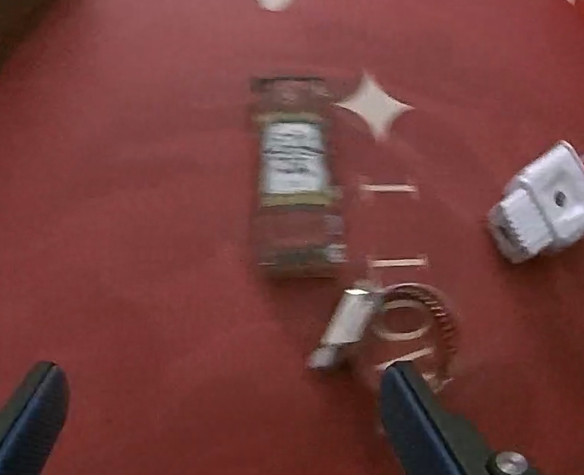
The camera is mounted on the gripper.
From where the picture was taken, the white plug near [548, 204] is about 0.14 m away.
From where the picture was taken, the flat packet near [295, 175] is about 0.14 m away.
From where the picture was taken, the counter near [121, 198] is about 0.15 m away.
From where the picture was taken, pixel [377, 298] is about 0.14 m away.
